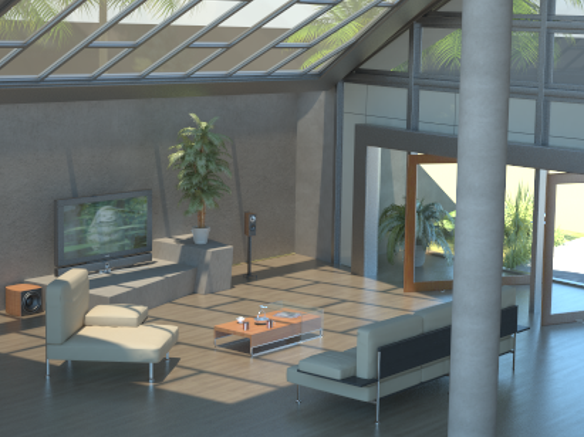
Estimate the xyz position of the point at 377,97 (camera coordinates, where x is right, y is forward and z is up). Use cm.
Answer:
(127, 1878, 181)

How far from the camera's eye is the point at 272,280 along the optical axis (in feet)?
61.2

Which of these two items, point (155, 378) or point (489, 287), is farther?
point (155, 378)

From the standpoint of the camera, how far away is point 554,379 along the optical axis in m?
13.6

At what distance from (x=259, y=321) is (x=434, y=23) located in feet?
17.4

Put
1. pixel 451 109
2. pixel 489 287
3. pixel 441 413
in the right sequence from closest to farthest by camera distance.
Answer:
pixel 489 287 → pixel 441 413 → pixel 451 109

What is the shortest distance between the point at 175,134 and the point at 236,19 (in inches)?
137

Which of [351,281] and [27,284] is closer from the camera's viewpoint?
[27,284]

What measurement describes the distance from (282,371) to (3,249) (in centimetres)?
460

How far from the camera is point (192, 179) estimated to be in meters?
17.9

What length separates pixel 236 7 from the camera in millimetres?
15009

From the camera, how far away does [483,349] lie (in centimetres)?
961

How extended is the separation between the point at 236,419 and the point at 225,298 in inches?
206

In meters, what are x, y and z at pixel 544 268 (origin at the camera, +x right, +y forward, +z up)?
(3.22, 15.87, -0.65)

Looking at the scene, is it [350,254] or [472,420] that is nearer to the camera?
[472,420]

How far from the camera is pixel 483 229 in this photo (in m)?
9.45

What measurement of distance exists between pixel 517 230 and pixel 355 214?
2.45m

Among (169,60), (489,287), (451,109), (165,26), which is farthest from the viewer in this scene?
(451,109)

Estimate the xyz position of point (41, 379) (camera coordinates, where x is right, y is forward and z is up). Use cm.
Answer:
(-257, 1366, -168)

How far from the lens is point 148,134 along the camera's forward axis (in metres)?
18.1

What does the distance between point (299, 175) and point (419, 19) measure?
382 cm

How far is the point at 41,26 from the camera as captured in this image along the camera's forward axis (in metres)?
13.7

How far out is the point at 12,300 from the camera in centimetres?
1644
